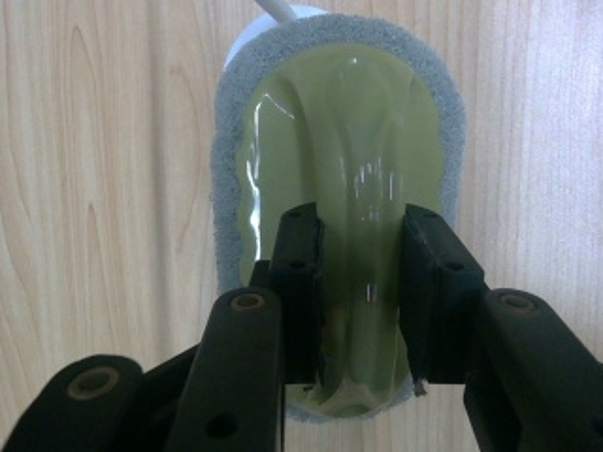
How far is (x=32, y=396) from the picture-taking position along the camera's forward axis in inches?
10.86

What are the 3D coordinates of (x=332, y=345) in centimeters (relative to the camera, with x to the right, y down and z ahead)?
(0.8, 2.9, 9.8)

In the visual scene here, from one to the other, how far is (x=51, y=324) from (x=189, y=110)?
163 millimetres

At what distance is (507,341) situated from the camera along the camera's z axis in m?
0.061

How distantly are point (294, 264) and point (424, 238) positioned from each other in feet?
0.095

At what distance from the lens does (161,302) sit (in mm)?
236

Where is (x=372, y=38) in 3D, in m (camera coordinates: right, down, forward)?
(0.021, -0.054, 0.117)

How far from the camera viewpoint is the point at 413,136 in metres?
0.111

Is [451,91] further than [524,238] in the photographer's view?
No

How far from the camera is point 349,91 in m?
0.098

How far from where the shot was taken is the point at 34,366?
10.68 inches

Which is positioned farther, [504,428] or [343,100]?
[343,100]

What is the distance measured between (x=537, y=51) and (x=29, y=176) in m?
0.278

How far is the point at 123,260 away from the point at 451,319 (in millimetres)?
209

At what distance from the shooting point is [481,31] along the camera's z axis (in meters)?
0.172

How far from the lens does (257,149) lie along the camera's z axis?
0.114m

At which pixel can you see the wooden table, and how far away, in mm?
(63, 189), 244 mm

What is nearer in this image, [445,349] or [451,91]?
[445,349]
